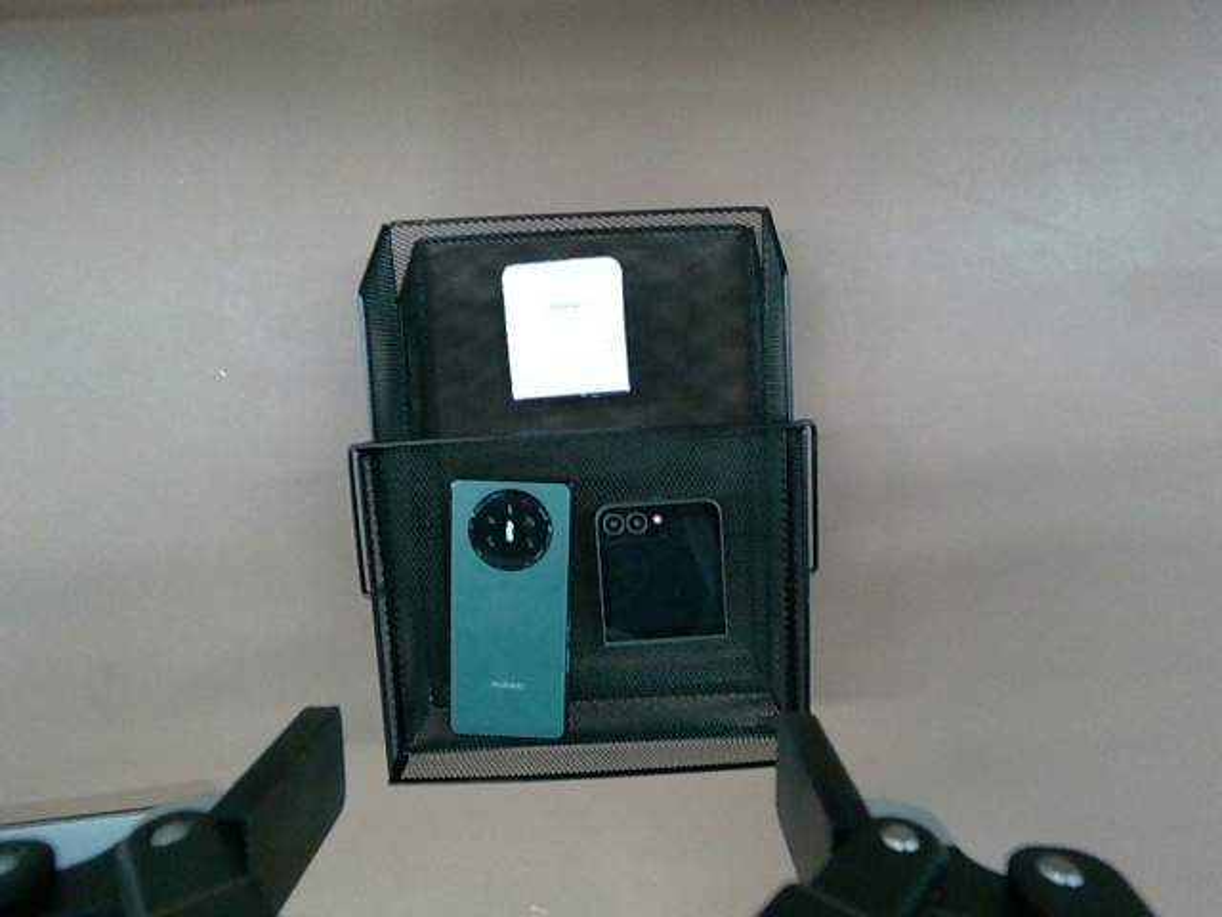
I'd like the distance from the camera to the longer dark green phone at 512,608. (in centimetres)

Roughly 43 centimetres from the viewpoint.

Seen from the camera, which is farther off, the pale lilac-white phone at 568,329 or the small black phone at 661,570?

That would be the pale lilac-white phone.

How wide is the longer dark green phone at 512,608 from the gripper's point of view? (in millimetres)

69 millimetres, roughly.

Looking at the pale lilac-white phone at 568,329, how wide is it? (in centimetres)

Just about 9 centimetres.

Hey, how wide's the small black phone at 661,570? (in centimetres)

Just about 7 centimetres.

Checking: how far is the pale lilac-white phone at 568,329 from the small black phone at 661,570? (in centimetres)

20 centimetres or so.

